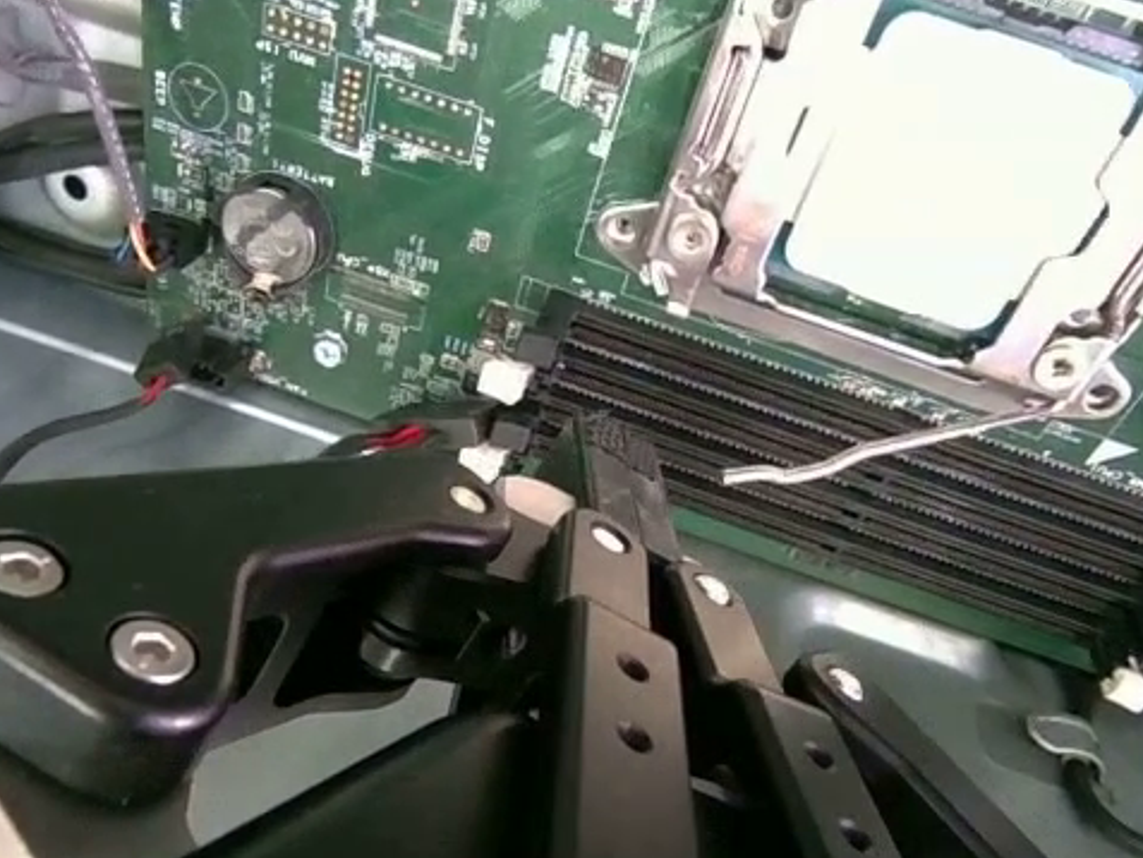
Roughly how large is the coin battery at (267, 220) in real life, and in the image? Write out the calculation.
Physical size ≈ 2.2 cm
Edges: (242, 181), (305, 280)
Apparent size = √((305 − 242)² + (280 − 181)²) = 117 px
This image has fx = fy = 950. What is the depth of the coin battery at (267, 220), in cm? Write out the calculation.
Distance = focal length × physical size / apparent size = 950 × 2.2 / 117 = 17.9 cm
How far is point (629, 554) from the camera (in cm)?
12.3
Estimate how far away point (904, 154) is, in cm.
15.0
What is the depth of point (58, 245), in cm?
22.8
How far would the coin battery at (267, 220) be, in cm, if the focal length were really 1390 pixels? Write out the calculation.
Distance = focal length × physical size / apparent size = 1390 × 2.2 / 117 = 26.1 cm
